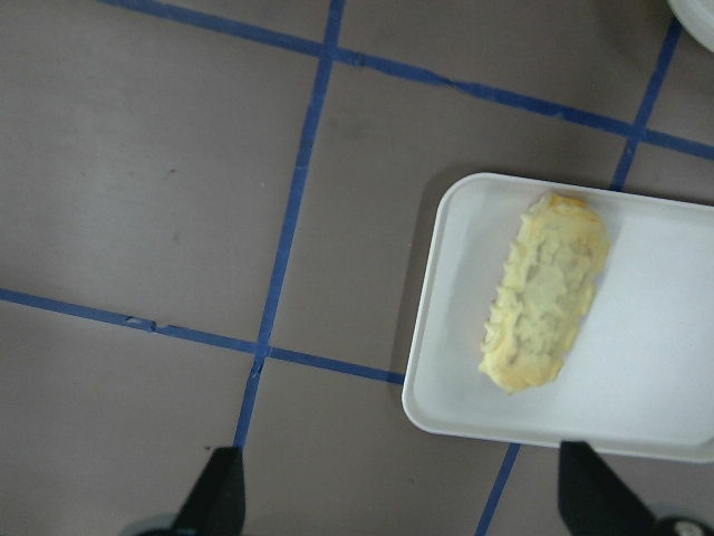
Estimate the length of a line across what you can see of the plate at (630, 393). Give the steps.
True span: about 22.5 cm
Opposite edges: (556, 445), (584, 188)
Span in the image = sqrt((584 - 556)^2 + (445 - 188)^2) = 259 px
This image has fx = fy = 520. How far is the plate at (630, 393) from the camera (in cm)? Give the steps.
Depth = focal length * true span / span in the image = 520 * 22.5 / 259 = 45.2 cm
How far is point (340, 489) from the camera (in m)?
0.469
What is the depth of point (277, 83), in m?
0.372
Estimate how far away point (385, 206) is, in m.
0.398
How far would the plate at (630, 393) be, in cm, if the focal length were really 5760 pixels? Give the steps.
Depth = focal length * true span / span in the image = 5760 * 22.5 / 259 = 500.4 cm
